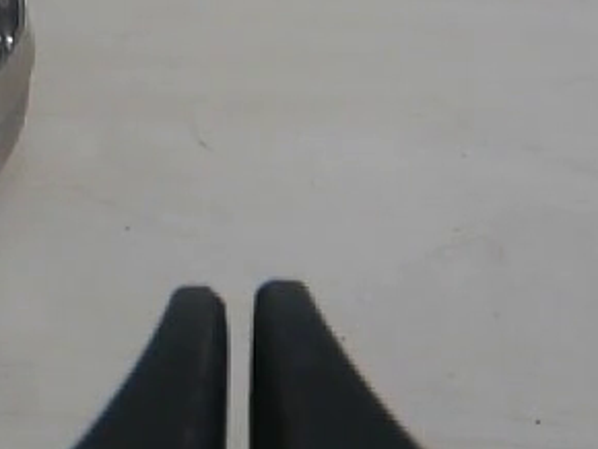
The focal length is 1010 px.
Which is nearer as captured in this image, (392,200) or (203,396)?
(203,396)

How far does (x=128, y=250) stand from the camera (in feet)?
1.161

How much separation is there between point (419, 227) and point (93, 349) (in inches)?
4.57

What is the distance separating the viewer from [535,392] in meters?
0.308

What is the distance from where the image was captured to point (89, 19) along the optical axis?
0.451 meters

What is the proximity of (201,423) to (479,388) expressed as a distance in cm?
23.2

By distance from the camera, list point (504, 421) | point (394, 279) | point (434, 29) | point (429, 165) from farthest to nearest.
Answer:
point (434, 29)
point (429, 165)
point (394, 279)
point (504, 421)

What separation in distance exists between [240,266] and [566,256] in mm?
107

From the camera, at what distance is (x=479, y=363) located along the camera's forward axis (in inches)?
12.45

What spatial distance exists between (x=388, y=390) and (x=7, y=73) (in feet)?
0.513

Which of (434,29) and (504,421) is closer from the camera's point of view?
(504,421)

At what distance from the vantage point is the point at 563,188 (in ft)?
1.194

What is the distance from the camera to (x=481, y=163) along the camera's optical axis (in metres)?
0.375

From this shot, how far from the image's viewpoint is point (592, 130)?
0.384 metres

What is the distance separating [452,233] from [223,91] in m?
0.116

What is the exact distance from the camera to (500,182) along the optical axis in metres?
0.368

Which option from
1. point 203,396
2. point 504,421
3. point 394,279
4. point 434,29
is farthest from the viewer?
point 434,29

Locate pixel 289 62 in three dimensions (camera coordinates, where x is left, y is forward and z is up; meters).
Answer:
(0.004, 0.422, 0.068)

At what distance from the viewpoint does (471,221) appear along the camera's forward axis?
0.355 metres

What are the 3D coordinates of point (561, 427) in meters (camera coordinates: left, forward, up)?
(-0.073, 0.301, -0.056)

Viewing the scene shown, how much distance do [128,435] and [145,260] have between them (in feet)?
0.877

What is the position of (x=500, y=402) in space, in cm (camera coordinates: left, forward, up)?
(-5.7, 30.7, -5.0)
